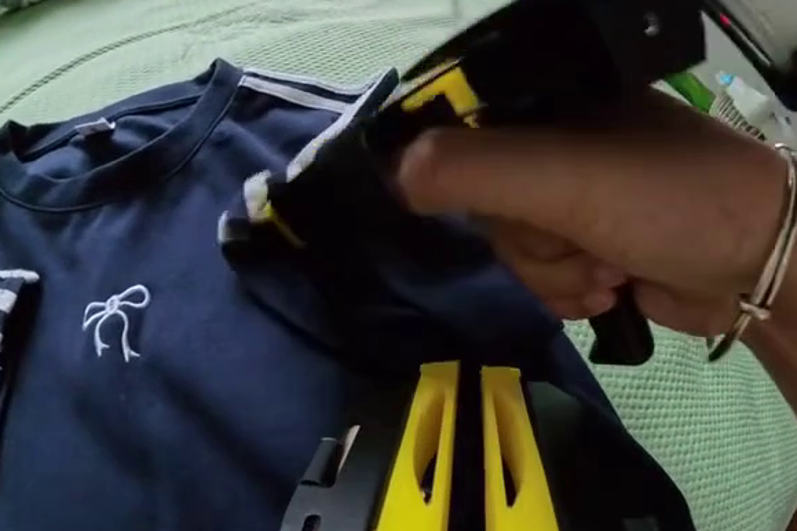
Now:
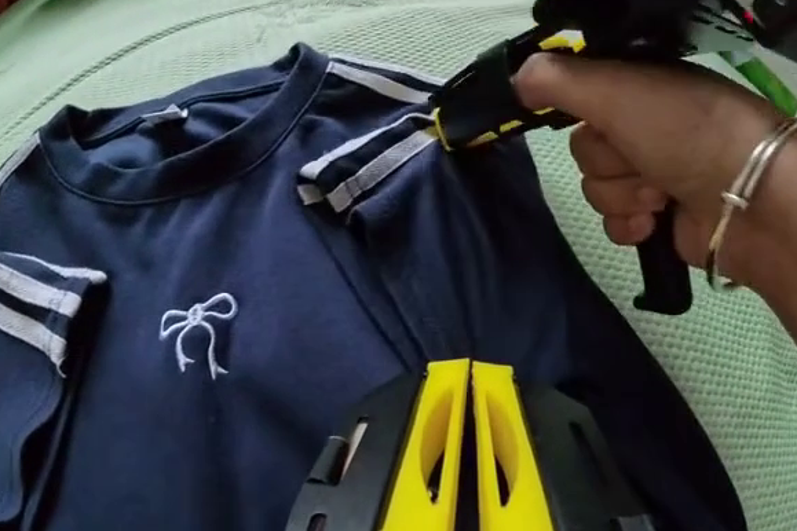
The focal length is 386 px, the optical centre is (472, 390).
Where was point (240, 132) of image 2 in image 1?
[160, 142]
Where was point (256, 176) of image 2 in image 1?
[174, 182]
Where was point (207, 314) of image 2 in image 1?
[122, 304]
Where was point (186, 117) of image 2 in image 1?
[114, 129]
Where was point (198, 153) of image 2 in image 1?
[122, 162]
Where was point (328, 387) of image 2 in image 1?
[230, 364]
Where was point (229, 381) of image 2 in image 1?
[140, 363]
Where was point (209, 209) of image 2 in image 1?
[130, 213]
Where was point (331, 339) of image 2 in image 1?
[233, 321]
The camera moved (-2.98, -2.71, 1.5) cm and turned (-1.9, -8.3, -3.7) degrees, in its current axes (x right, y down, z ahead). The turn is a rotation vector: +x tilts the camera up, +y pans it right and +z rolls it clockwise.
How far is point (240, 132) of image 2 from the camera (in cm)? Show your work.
In image 1: (160, 142)
Lens distortion: too large to triangulate
Estimated depth ≈ 20.5 cm
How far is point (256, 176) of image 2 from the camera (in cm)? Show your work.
In image 1: (174, 182)
Lens distortion: too large to triangulate
Estimated depth ≈ 21.4 cm
